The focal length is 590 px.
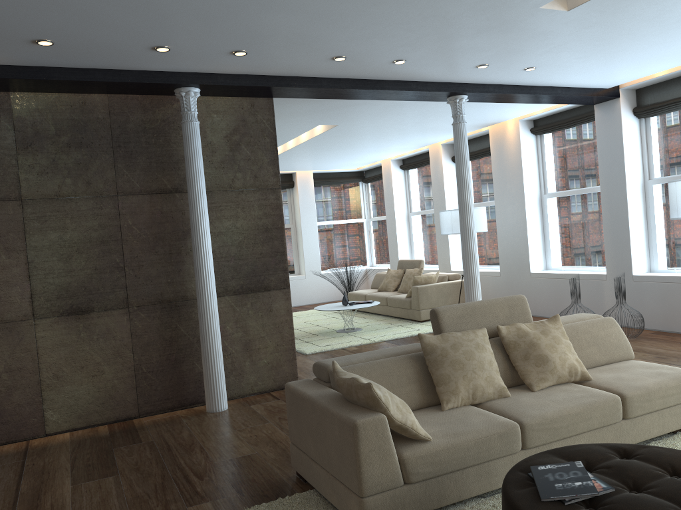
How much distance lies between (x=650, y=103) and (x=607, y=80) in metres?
0.88

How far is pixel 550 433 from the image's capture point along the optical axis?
10.8ft

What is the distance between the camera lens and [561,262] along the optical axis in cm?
887

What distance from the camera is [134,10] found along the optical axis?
3.70 meters

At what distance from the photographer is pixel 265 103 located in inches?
229

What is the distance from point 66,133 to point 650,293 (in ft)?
21.8

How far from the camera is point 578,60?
579 cm

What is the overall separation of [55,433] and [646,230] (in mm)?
7028

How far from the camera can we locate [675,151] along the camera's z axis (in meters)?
7.12

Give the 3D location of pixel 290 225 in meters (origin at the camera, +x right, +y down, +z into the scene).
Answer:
(-1.13, -0.68, 13.47)

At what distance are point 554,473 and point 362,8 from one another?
3.09 meters

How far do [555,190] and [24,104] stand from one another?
23.3 feet

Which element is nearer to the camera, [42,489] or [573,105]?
[42,489]

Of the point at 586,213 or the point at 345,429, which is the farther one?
the point at 586,213

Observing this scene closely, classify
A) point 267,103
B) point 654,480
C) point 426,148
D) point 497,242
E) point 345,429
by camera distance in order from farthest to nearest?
point 426,148 > point 497,242 > point 267,103 > point 345,429 > point 654,480

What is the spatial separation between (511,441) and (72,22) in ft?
12.2

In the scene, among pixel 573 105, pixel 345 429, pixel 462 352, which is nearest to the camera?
pixel 345 429

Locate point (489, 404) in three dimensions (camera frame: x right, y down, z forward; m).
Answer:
(0.90, 0.90, 3.55)

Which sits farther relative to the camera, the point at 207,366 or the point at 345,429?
the point at 207,366

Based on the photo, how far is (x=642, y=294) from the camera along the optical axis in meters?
7.28

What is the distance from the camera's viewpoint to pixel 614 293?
25.1 ft

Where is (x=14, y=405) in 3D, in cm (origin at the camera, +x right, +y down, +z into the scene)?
(-270, 125, 488)

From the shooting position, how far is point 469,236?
6.49 m
